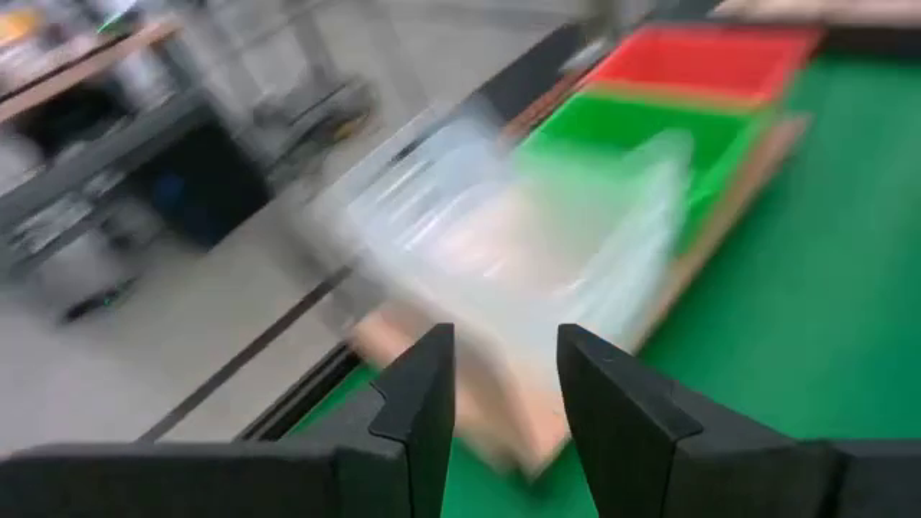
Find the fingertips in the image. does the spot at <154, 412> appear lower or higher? lower
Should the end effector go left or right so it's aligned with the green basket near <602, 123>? right
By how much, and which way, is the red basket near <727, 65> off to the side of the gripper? right 227mm
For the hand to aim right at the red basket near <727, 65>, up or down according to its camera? up
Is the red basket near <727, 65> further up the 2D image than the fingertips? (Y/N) Y
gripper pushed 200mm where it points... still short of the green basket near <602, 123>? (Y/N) Y
